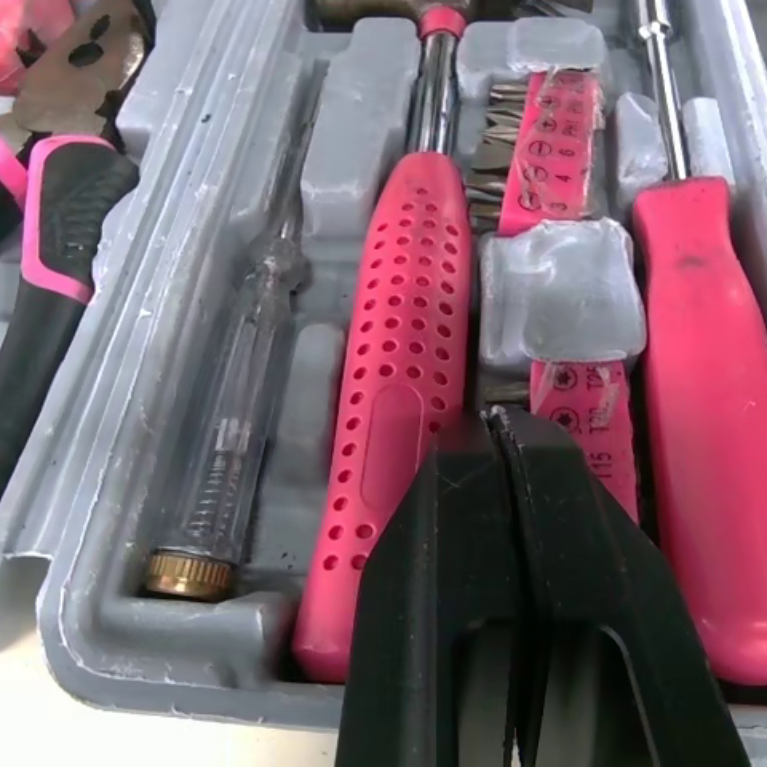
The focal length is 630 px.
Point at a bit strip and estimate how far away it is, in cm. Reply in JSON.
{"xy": [550, 144], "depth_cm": 12.7}
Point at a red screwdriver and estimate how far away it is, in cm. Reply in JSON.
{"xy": [718, 416], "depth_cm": 9.4}
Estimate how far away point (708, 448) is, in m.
0.092
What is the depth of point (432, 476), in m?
0.072
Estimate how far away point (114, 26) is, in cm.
15.1
